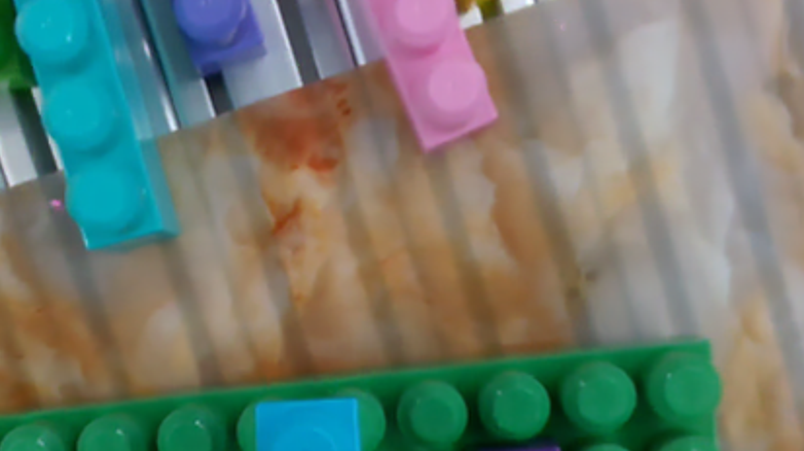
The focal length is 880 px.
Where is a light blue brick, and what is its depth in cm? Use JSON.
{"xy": [121, 208], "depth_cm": 32.3}
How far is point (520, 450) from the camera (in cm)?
34.0
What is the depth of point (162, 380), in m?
0.386
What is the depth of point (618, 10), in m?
0.369
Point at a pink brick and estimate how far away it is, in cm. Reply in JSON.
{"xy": [437, 70], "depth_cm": 33.4}
